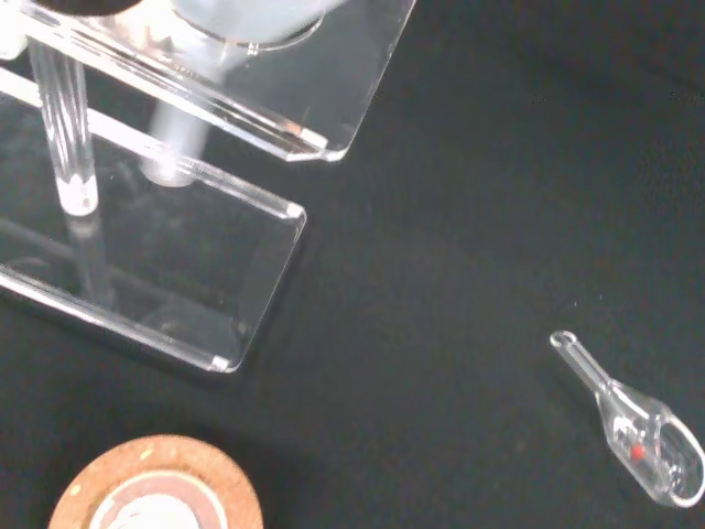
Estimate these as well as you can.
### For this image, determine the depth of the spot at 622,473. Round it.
Roughly 35 cm

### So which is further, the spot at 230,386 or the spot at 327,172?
The spot at 327,172

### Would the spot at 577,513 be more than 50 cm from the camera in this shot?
Nope

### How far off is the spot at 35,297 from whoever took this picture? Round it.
Roughly 30 cm

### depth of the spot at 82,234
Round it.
Roughly 32 cm

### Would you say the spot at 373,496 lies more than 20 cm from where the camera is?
Yep

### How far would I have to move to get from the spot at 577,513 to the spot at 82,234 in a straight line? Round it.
Roughly 27 cm

